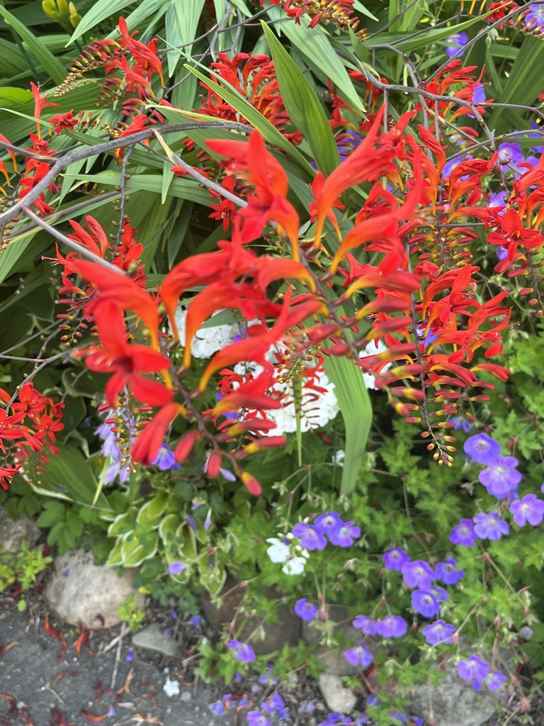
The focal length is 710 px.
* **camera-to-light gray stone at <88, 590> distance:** 1029 millimeters
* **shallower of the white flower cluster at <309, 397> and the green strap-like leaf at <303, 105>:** the green strap-like leaf
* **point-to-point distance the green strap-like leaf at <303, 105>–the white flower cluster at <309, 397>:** 298 millimeters
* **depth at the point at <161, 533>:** 927 millimeters
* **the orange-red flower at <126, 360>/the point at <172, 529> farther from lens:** the point at <172, 529>
